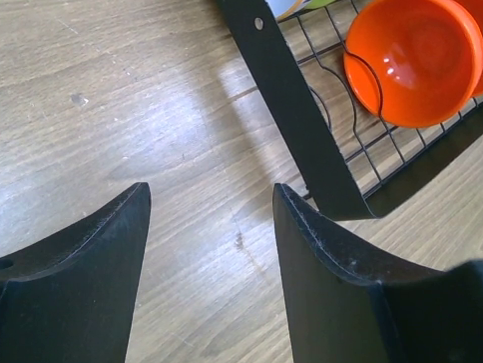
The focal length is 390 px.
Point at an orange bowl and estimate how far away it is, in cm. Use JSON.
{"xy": [418, 40], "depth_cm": 32.4}
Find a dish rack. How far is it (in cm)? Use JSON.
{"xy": [362, 165], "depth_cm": 35.4}
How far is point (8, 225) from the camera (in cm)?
23.0
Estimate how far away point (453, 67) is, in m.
0.302
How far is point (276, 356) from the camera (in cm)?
28.5
